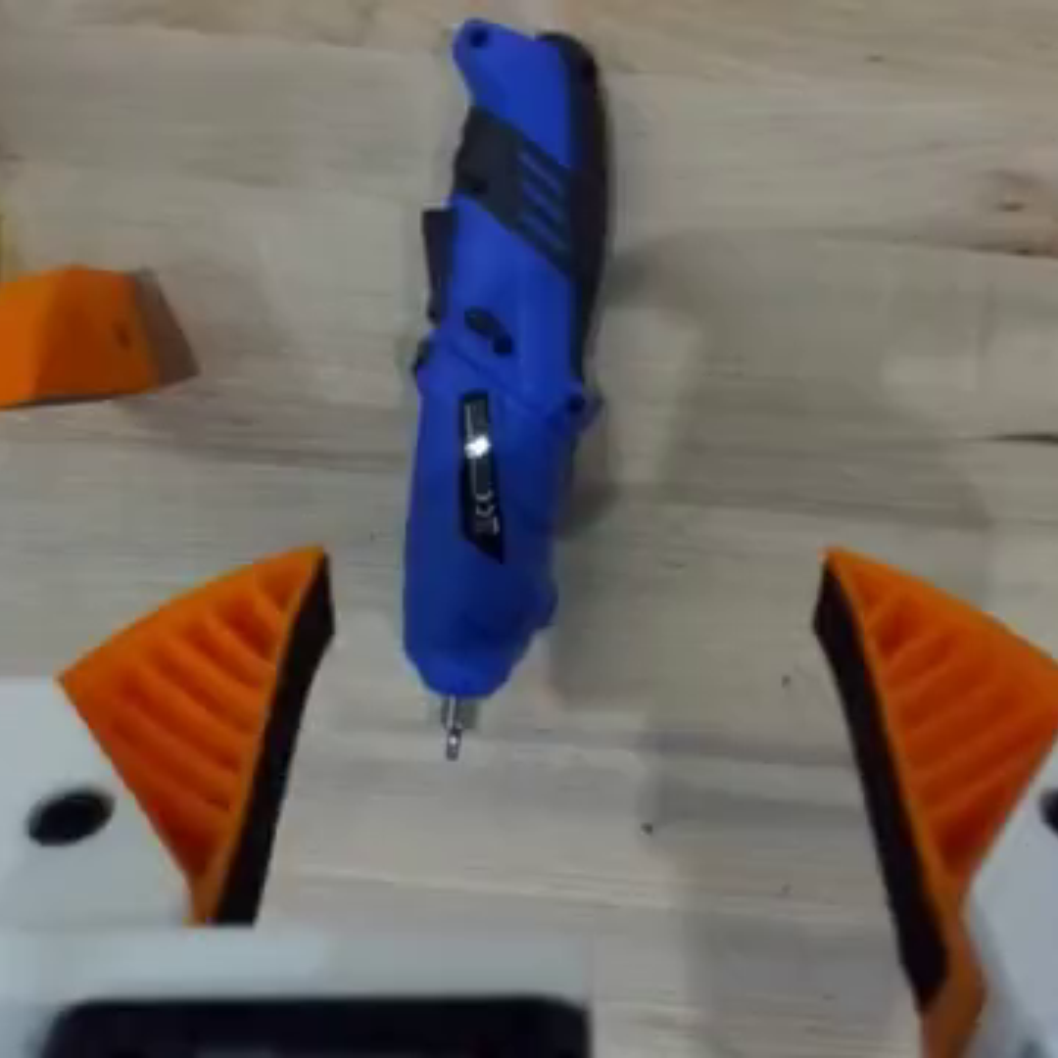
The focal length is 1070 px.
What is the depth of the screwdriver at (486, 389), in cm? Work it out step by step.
True span: about 5.7 cm
Opposite edges: (414, 385), (599, 397)
Apparent span = sqrt((599 - 414)^2 + (397 - 385)^2) = 185 px
Depth = focal length * true span / apparent span = 1070 * 5.7 / 185 = 33.0 cm
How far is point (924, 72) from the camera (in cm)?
34.4
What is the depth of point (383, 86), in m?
0.35
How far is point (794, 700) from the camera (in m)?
0.38
